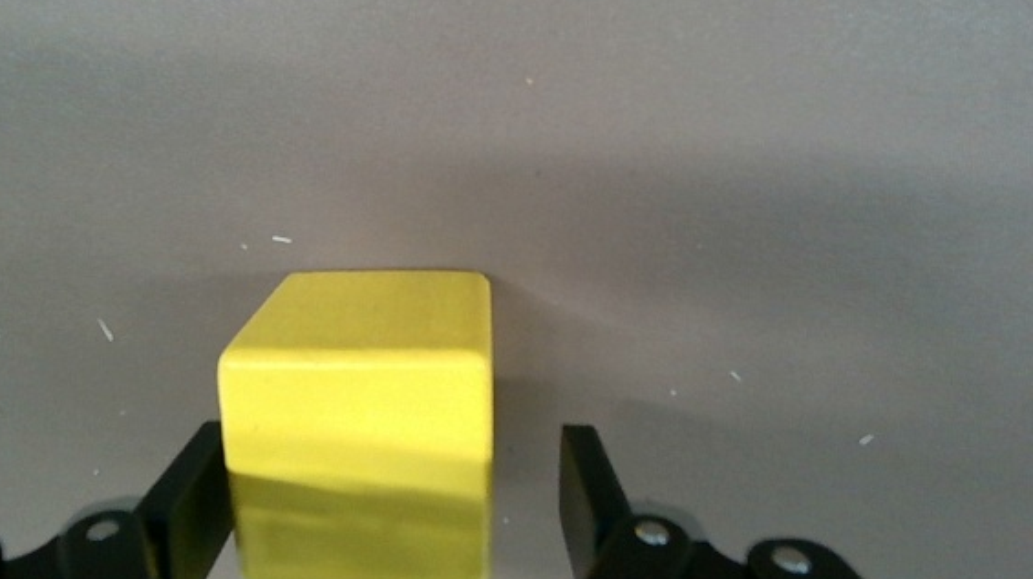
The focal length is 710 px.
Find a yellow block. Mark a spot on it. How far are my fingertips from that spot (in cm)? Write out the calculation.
Where the fingertips would meet: pixel (406, 455), depth ≈ 16.4 cm
Yellow block: pixel (357, 382), depth ≈ 12.6 cm
Forward = object depth - fingertip depth = 12.6 - 16.4 = -3.8 cm
Right of the fingertips ≈ -0.6 cm
Down from the fingertips ≈ -2.7 cm
Distance = sqrt(forward^2 + right^2 + down^2) = sqrt((-3.8)^2 + (-0.6)^2 + (-2.7)^2) = 4.7 cm
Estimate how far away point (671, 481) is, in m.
0.179
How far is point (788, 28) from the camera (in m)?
0.153
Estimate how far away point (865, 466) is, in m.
0.174
